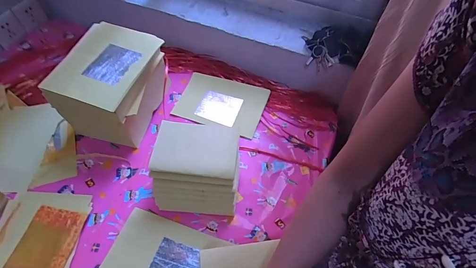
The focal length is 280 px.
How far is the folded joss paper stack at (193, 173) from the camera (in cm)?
58.3
